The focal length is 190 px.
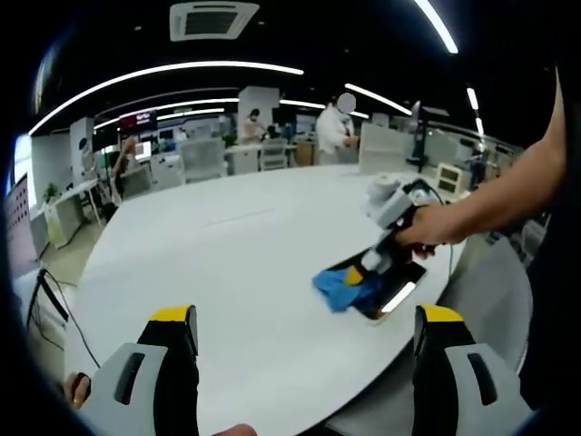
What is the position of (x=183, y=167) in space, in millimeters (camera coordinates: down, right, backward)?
(-544, -1180, -1633)

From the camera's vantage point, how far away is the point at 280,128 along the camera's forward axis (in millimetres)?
4004

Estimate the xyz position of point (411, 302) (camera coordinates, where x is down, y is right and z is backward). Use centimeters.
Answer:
(16.1, 22.2, -31.5)

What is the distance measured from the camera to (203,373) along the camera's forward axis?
183 millimetres

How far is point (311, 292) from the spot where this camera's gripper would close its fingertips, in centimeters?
24.4

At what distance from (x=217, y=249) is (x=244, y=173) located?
286.8 centimetres

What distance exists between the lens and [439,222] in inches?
8.75

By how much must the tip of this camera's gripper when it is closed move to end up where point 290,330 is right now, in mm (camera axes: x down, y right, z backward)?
(124, -13, -150)

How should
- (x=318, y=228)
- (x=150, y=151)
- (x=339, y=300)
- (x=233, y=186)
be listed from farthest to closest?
1. (x=150, y=151)
2. (x=233, y=186)
3. (x=318, y=228)
4. (x=339, y=300)

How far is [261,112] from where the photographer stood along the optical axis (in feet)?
15.794

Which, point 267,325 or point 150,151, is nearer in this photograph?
point 267,325

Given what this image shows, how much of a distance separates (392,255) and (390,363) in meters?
0.173

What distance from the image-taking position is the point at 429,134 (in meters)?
4.755

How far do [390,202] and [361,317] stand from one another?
0.200m

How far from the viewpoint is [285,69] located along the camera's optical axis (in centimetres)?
316.9

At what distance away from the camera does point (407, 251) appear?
0.272 meters

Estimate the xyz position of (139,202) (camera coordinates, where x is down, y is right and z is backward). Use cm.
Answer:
(-10.6, -88.7, -77.8)

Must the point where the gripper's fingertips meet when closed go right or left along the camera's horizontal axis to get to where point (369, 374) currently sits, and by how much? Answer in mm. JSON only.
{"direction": "right", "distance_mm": 100}

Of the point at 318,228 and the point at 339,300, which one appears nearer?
the point at 339,300

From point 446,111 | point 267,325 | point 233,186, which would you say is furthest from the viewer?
point 446,111

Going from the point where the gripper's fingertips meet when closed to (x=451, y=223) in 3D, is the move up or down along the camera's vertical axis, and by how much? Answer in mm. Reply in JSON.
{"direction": "up", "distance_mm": 47}

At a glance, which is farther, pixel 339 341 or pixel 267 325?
pixel 267 325

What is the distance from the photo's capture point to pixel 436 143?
15.296 ft

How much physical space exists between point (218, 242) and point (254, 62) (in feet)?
12.979

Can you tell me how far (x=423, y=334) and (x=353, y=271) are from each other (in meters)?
0.249

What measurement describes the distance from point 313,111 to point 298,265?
19.797 feet

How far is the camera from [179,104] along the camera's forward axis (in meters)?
3.990
